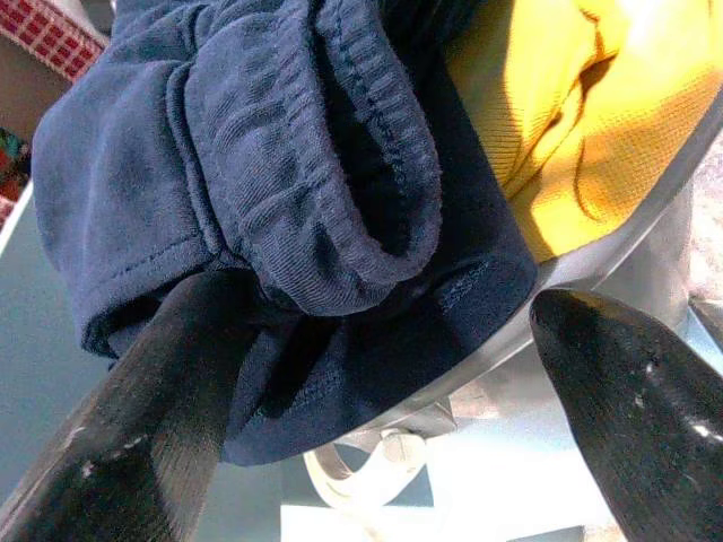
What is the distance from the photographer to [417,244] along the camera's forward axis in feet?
0.257

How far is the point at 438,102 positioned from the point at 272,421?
93 millimetres

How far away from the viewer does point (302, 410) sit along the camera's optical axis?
0.408 ft

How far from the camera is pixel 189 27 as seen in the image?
129mm

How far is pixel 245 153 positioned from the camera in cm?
8.5

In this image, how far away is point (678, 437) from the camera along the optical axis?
61 millimetres

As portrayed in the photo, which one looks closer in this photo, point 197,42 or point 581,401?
point 581,401

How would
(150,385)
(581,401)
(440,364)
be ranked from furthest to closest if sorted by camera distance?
(440,364), (581,401), (150,385)

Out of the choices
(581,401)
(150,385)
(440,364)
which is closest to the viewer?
(150,385)

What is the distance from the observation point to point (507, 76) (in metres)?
0.104

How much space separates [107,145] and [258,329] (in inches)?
2.38

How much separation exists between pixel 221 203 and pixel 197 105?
2.5 centimetres

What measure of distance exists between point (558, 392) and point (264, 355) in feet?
0.220

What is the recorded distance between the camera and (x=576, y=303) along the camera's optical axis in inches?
3.41

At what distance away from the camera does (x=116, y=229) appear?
108 millimetres

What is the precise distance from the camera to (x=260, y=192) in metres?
0.083

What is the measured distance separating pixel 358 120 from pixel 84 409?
0.060m

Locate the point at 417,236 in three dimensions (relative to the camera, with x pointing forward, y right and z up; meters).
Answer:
(0.079, 0.009, 0.006)

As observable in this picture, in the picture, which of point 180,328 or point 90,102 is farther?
point 90,102

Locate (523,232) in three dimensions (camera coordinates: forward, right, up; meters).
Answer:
(0.108, 0.038, 0.009)

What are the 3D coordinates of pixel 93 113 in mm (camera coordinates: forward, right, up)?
(129, -77, 45)

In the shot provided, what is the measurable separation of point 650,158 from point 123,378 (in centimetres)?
11.3
